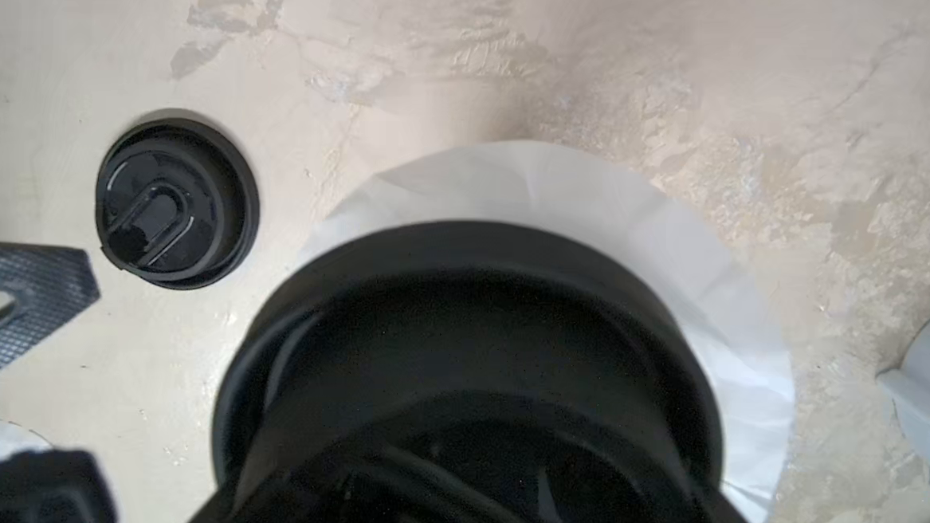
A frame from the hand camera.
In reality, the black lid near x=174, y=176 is 8.3 cm wide.
